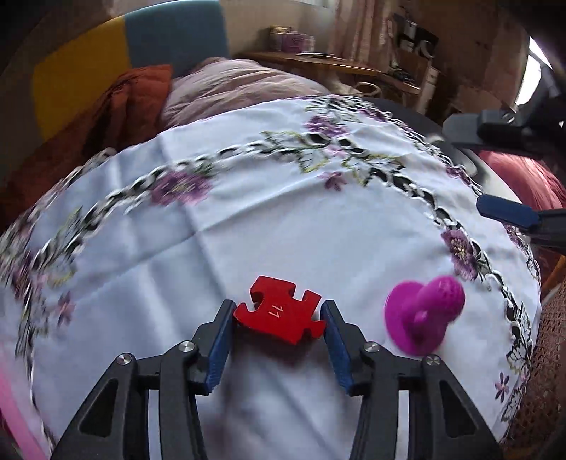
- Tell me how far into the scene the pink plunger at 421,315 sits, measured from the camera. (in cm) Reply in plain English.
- The distance from the camera to the pink plunger at 421,315 is 10.2 cm.
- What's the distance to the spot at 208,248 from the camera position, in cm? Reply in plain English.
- The distance from the camera to the spot at 208,248 comes out to 14.6 cm.
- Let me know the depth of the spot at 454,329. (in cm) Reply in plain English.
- In camera coordinates, the spot at 454,329 has a depth of 11.5 cm.
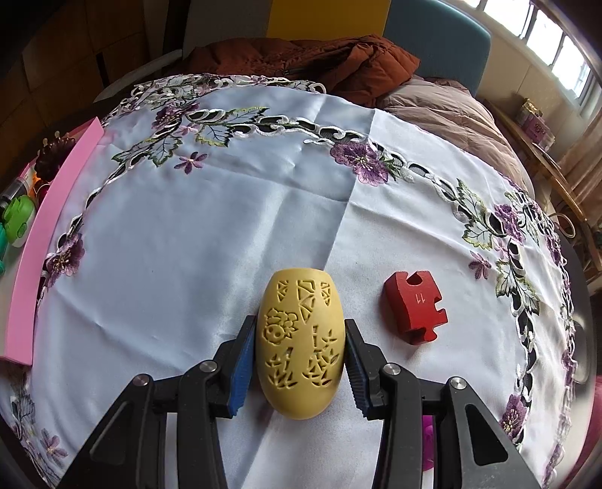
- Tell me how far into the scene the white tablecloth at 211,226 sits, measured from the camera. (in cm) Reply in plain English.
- The distance from the camera to the white tablecloth at 211,226 is 14.2 cm.
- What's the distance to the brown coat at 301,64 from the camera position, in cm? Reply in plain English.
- The distance from the camera to the brown coat at 301,64 comes out to 37.6 cm.
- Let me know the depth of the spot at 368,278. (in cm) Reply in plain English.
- In camera coordinates, the spot at 368,278 has a depth of 14.1 cm.
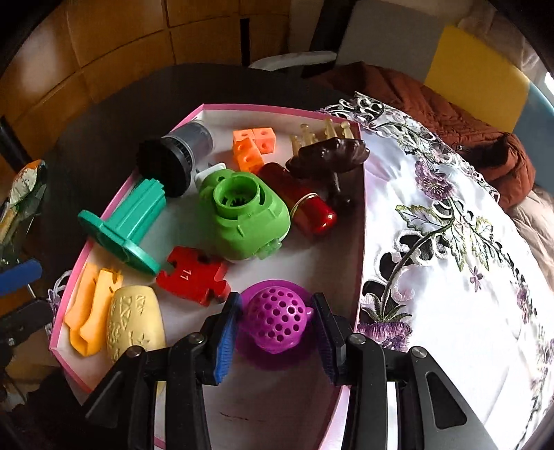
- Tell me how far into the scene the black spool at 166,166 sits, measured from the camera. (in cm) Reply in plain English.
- The distance from the camera to the black spool at 166,166 is 14.3 cm.
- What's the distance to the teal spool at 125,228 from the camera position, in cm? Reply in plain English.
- The distance from the camera to the teal spool at 125,228 comes out to 11.1 cm.
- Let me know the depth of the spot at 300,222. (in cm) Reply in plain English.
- In camera coordinates, the spot at 300,222 has a depth of 14.0 cm.
